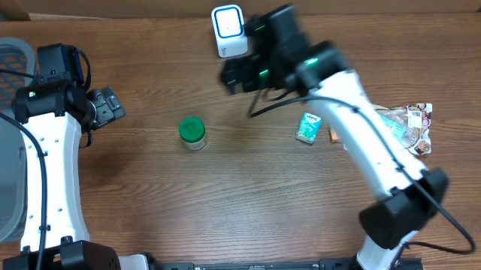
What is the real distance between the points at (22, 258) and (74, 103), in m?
0.211
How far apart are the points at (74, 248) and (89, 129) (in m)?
0.315
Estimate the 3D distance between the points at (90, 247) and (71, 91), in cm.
21.9
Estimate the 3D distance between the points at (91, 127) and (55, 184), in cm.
24.9
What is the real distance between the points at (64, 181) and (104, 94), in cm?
30.2
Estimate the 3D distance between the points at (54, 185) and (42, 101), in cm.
12.4
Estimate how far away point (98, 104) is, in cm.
65.8
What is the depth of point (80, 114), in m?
0.510
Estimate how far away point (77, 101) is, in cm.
49.2
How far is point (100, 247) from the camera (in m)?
0.434
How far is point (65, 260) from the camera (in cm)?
38.1
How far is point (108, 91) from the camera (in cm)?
69.0
